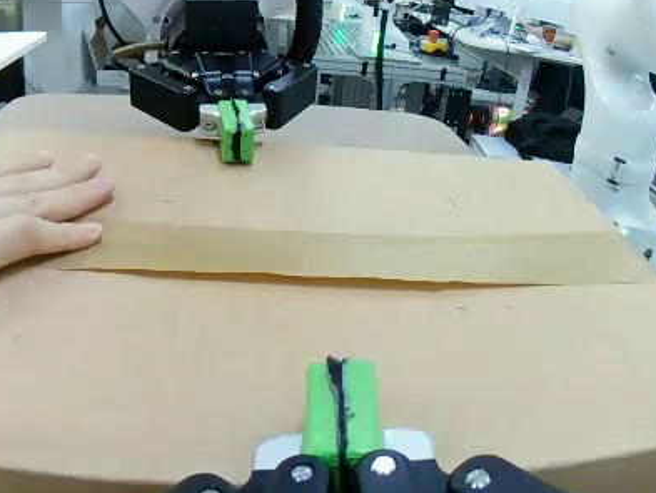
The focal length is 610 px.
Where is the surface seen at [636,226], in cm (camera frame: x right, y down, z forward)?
(40.3, -2.3, 71.7)

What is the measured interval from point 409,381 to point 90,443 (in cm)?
9.7

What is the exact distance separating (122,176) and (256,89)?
0.366 ft

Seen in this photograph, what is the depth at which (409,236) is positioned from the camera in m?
0.27

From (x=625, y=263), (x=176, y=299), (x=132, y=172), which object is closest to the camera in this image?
(x=176, y=299)

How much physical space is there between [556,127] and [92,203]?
2283 mm

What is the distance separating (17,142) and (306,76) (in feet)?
0.60

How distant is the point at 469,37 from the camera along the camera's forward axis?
7.236 feet

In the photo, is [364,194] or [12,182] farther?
[364,194]

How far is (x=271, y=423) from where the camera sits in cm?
16.2

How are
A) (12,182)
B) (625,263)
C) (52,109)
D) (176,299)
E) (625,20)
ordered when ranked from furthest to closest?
(52,109)
(625,20)
(625,263)
(12,182)
(176,299)

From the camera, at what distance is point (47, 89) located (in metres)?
3.60

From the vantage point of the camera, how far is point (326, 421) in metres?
0.13

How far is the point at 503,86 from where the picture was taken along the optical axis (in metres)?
2.49

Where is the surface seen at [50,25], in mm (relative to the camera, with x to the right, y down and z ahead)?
(-1718, -1368, 3310)

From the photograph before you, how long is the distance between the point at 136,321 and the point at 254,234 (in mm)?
77

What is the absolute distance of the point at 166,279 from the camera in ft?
0.72

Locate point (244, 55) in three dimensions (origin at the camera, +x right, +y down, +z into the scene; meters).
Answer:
(-0.056, -0.129, 0.393)

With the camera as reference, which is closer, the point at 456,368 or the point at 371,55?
the point at 456,368

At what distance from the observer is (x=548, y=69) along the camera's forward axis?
2388 millimetres

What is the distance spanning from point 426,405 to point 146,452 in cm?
8.3

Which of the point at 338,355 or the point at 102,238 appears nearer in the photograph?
the point at 338,355

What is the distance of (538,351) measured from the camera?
206 mm
